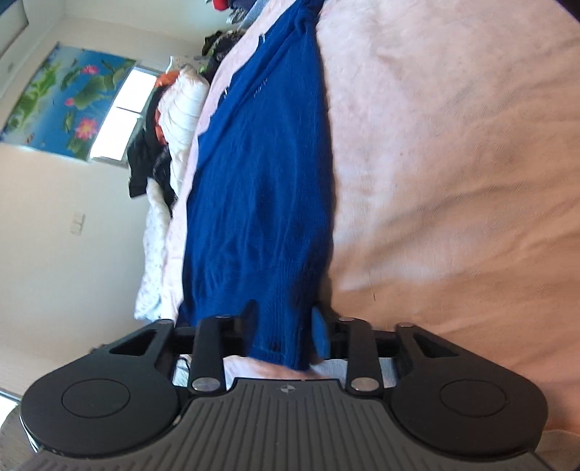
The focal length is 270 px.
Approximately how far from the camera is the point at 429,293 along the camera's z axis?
0.101m

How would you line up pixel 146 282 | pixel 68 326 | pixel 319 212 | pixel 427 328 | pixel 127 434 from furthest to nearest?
pixel 68 326 → pixel 146 282 → pixel 319 212 → pixel 427 328 → pixel 127 434

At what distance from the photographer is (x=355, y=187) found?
0.504 feet

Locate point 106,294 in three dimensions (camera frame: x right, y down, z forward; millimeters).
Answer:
(-1481, 434, 1818)

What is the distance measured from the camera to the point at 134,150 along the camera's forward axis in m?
1.183

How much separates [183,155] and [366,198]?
93.4cm

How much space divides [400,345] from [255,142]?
10.99 inches

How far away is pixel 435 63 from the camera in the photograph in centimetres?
11.0

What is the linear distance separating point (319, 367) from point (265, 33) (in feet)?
1.852

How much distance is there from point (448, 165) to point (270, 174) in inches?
6.73

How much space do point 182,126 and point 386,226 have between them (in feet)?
3.167

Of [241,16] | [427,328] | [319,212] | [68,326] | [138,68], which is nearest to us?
[427,328]

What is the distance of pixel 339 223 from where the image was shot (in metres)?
0.158

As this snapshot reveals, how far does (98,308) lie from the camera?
1767 mm

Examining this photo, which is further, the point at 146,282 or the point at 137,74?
the point at 137,74

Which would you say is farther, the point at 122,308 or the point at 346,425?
the point at 122,308

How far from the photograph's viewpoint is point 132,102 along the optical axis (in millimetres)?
2023

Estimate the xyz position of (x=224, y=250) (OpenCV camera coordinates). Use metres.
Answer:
(-0.072, 0.011, 0.304)

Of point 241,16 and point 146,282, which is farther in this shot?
point 241,16

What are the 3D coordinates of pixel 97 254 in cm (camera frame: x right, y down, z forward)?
(-154.6, 11.1, 180.9)

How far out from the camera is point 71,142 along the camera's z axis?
1667 mm

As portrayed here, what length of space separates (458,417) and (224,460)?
0.155ft

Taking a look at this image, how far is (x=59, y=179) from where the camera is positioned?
5.317ft
